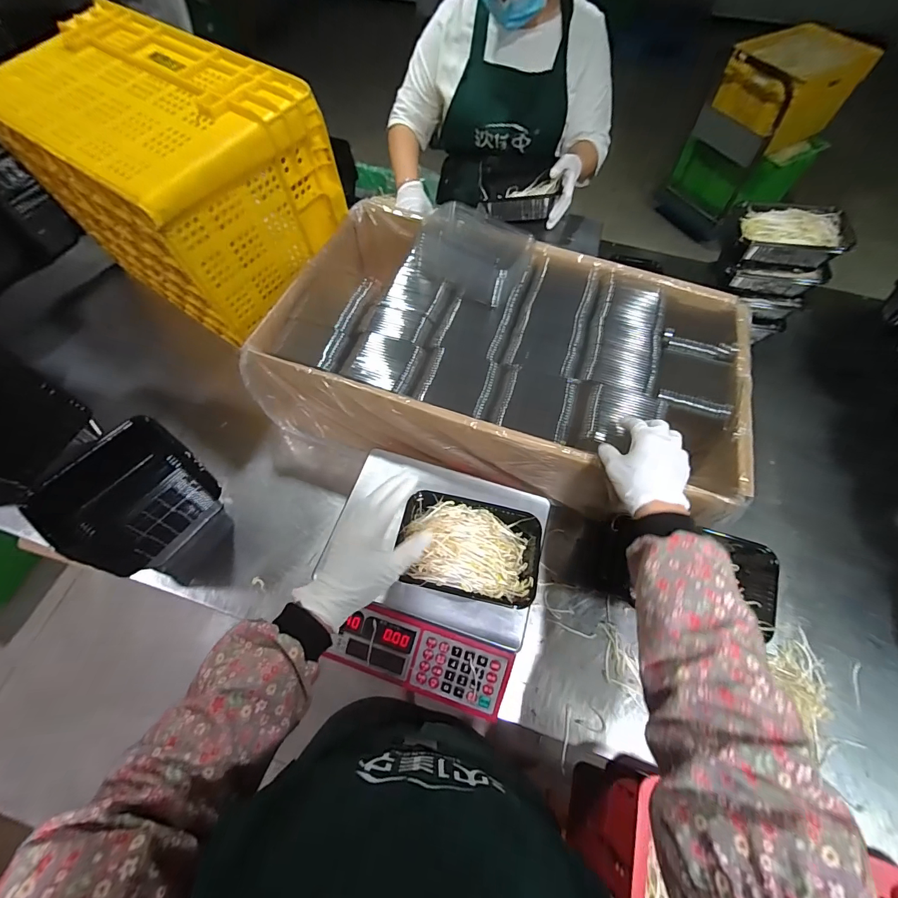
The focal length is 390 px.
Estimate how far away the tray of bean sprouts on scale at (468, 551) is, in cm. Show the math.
Edges: (402, 533), (529, 565)
Physical size: about 17.1 cm
Size in pixels = sqrt((529 - 402)^2 + (565 - 533)^2) = 131 px
Distance = focal length * physical size / size in pixels = 390 * 17.1 / 131 = 50.9 cm
